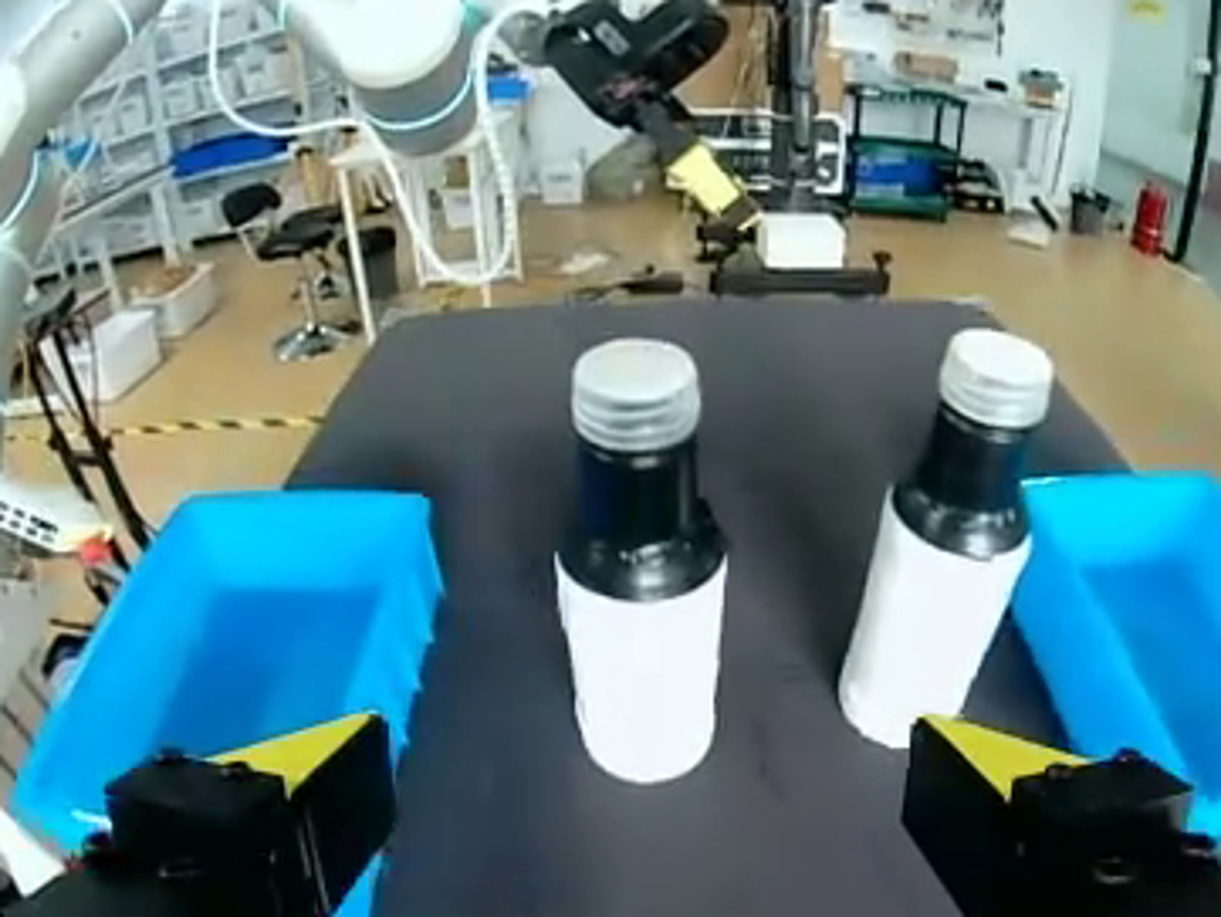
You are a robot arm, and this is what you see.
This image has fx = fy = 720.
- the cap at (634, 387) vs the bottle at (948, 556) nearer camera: cap
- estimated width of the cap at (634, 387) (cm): 3.8
